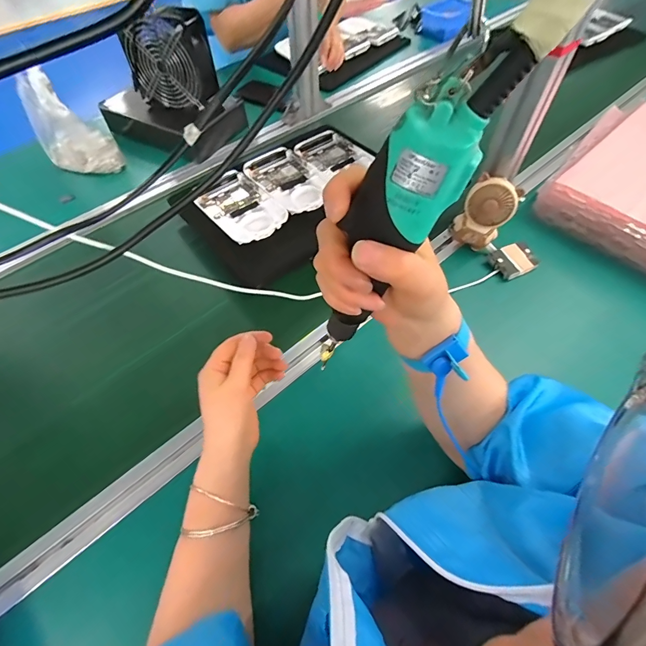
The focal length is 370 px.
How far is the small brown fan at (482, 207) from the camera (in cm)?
55.7
